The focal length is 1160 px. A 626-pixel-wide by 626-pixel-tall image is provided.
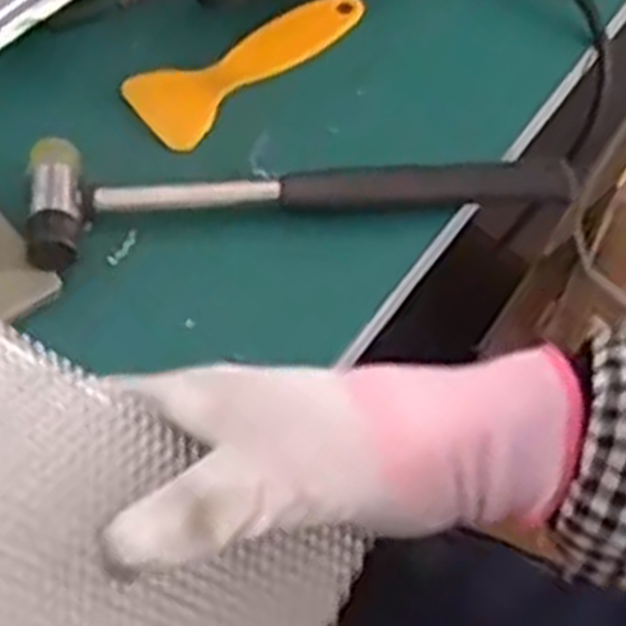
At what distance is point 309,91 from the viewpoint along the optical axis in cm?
57.2

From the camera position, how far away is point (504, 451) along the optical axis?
37.4 cm

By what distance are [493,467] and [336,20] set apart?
0.296 m

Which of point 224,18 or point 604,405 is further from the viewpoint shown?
point 224,18

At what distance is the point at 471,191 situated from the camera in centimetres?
54.0

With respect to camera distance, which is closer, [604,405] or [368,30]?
[604,405]

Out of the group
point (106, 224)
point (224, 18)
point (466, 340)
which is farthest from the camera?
point (466, 340)

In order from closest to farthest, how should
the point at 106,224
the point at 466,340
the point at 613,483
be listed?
the point at 613,483 < the point at 106,224 < the point at 466,340

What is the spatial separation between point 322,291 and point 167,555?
0.229 meters

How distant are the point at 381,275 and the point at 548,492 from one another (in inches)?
7.40

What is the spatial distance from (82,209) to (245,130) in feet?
0.308

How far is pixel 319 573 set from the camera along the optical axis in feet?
1.305

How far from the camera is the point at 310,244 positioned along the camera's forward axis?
535mm

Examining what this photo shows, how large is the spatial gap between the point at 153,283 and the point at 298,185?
0.080 m

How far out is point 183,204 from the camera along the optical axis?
519 mm

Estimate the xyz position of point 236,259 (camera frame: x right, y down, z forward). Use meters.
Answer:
(-0.035, -0.025, 0.530)

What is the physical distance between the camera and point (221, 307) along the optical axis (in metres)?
0.529

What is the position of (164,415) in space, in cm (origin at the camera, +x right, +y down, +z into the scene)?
(-4.8, 3.3, 36.8)

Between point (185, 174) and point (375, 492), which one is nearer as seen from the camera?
point (375, 492)

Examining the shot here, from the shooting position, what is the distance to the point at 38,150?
1.715 ft

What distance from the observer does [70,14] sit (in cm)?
56.1

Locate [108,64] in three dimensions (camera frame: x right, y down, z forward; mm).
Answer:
(-100, -122, 563)

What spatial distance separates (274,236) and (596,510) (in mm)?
216
